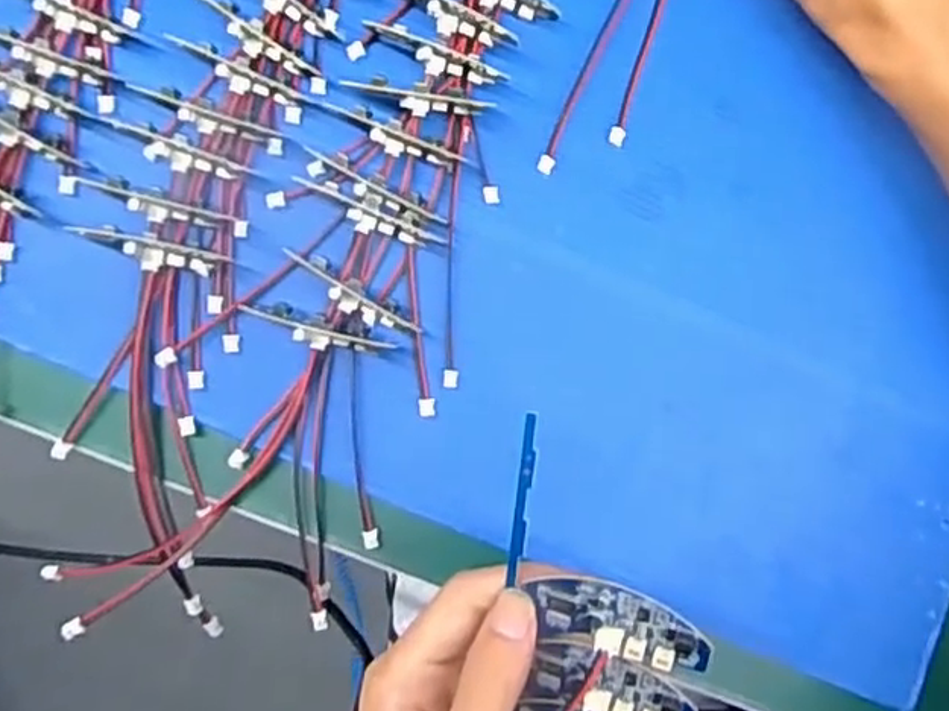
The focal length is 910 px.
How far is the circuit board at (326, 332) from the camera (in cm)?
36.8
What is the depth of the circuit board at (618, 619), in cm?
28.9
